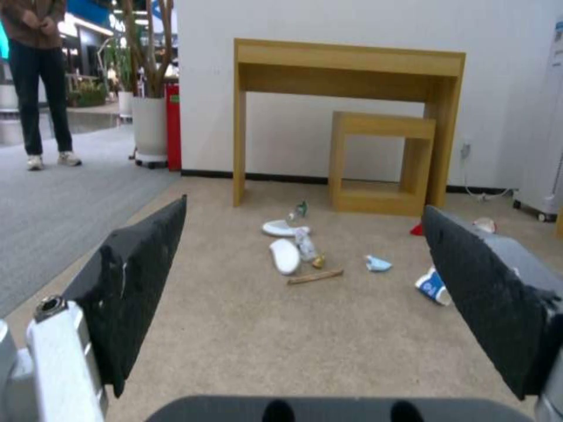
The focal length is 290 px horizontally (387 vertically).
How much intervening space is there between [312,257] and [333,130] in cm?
95.2

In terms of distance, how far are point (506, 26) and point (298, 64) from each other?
5.775 feet

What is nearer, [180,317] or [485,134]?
[180,317]

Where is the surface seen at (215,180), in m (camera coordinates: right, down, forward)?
(-0.545, -0.202, 2.327)

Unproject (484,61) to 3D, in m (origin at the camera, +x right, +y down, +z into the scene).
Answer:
(1.584, -0.895, 2.211)

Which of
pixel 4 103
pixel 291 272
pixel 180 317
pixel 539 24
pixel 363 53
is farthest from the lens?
pixel 4 103

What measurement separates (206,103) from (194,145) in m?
0.268

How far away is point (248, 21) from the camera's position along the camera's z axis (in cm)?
215.5

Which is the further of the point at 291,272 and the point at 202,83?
the point at 202,83

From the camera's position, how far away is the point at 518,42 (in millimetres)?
2180

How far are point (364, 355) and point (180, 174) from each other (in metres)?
2.032

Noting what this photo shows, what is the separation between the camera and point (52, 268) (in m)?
1.106

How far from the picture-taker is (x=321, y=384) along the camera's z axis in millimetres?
718

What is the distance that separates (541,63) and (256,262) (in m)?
2.566

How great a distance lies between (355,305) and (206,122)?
5.720ft

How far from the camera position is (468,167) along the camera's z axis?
2367mm

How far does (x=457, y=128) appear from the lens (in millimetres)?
2306

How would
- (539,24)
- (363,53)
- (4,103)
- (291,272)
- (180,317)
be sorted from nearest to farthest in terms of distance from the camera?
(180,317) < (291,272) < (363,53) < (539,24) < (4,103)

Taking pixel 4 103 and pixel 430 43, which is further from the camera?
pixel 4 103

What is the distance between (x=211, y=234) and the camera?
1444mm

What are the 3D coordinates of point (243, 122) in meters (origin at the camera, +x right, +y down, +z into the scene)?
(-0.265, -0.470, 1.957)

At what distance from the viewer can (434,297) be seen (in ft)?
3.389

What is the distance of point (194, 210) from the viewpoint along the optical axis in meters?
1.706
